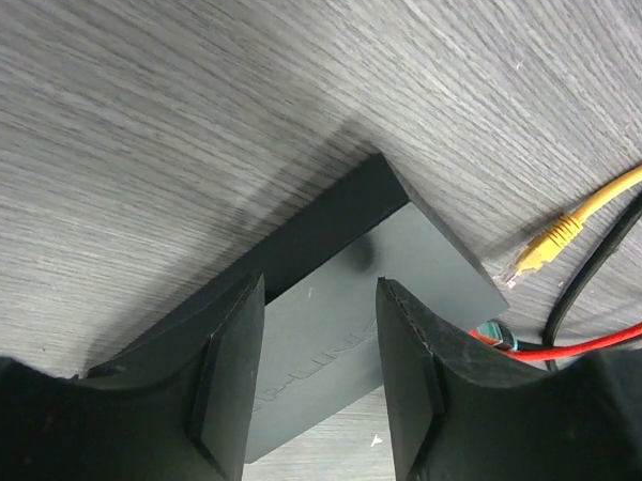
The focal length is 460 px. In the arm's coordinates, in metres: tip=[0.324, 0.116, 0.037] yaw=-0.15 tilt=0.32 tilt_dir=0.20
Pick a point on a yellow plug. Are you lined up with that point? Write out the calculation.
Yellow plug: at (546, 246)
Spot straight below the gripper: (314, 273)
Error right in the image ≈ 0.113 m
Error up in the image ≈ -0.034 m (as if seen from straight overhead; perspective puts the point's pixel above the landing spot)
Image right, in the arm's axes = (cos(yaw), sin(yaw)) = (cos(-0.15), sin(-0.15)) = (0.989, -0.149)
Image up, in the arm's axes = (-sin(yaw), cos(yaw)) = (0.149, 0.989)
Move = error right * image right + error up * image up = 0.113 * (0.989, -0.149) + (-0.034) * (0.149, 0.989) = (0.107, -0.050) m
New position = tip + move = (0.324, 0.116) + (0.107, -0.050) = (0.431, 0.066) m
Length of the move = sqrt(0.107^2 + (-0.050)^2) = 0.118 m
Lined up (within 0.02 m)? 0.118 >= 0.02, so no
